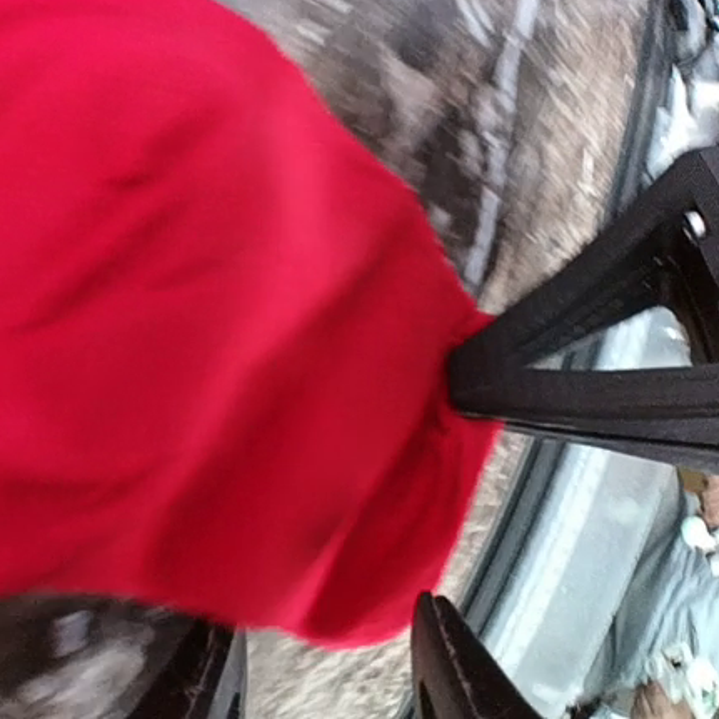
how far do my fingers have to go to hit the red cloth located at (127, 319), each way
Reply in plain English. 2.4 cm to the left, 5.8 cm up and 0.4 cm back in the hand's frame.
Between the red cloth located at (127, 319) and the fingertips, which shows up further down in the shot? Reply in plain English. In the shot, the fingertips appear further down.
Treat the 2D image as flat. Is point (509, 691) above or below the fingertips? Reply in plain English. Point (509, 691) appears below the fingertips in the 2D image.
